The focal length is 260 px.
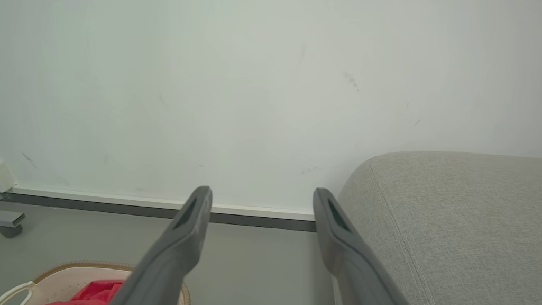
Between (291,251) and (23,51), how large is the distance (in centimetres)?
82.3

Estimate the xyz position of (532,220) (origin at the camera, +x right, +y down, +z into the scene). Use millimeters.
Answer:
(295, 75, 276)

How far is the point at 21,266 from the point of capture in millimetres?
600

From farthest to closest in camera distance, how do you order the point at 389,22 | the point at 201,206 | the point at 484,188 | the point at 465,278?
the point at 389,22 > the point at 484,188 > the point at 465,278 > the point at 201,206

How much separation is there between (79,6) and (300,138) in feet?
1.807

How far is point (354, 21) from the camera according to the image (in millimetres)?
511

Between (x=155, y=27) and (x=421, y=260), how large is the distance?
61.7cm

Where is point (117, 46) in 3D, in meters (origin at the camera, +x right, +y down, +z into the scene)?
(-0.336, -0.232, 0.574)

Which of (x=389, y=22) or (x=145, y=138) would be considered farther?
(x=145, y=138)

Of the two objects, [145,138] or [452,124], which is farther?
[145,138]

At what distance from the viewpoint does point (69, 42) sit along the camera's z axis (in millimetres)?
578

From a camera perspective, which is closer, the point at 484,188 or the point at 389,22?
the point at 484,188

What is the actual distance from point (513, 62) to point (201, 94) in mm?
643

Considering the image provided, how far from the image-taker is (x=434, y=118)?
0.572 metres

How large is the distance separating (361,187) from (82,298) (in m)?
0.536

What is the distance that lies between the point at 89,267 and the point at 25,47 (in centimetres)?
53.9

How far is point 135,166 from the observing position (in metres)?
0.712

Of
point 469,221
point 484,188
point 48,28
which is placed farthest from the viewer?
point 48,28

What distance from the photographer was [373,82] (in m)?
0.553

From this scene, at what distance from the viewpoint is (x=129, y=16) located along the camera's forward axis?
54.6 cm

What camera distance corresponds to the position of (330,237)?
3.21 inches

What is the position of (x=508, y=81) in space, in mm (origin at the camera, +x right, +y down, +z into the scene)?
(478, -143, 522)

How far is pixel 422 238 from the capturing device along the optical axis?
11.29 inches
